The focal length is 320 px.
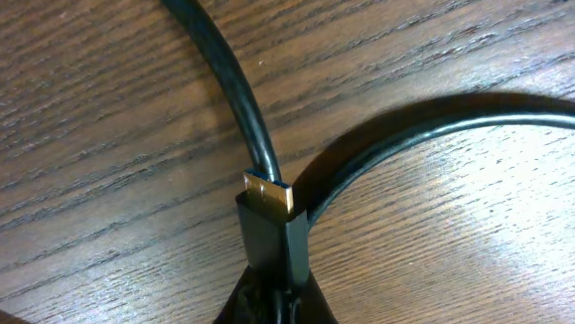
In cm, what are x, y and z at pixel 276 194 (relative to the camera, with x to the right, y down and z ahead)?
(-0.3, 0.7, 7.4)

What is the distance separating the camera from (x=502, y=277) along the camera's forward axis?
0.104 metres

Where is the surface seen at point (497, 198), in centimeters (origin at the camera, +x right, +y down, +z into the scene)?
(6.0, 1.0, 9.2)

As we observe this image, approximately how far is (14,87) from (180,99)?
38 millimetres

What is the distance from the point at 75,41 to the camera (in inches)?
2.77

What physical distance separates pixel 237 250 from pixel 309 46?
2.36 inches

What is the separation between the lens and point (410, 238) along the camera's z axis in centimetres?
9.6

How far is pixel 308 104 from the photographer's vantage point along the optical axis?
79mm

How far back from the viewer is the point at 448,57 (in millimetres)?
76

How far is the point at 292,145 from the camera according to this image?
0.083 metres

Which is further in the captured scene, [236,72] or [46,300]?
[46,300]

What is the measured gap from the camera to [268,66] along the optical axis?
0.075m

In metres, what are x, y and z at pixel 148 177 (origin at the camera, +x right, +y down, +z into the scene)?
(-0.036, 0.004, 0.084)

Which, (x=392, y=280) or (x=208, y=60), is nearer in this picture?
(x=208, y=60)

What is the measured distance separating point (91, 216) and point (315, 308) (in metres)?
0.065

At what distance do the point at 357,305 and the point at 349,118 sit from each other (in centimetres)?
6.4

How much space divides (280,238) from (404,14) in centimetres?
5.7

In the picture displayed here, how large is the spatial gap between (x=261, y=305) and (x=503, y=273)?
84 millimetres

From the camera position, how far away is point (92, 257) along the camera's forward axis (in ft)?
0.306

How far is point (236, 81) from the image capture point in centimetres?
7.0

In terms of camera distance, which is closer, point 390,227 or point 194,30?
point 194,30
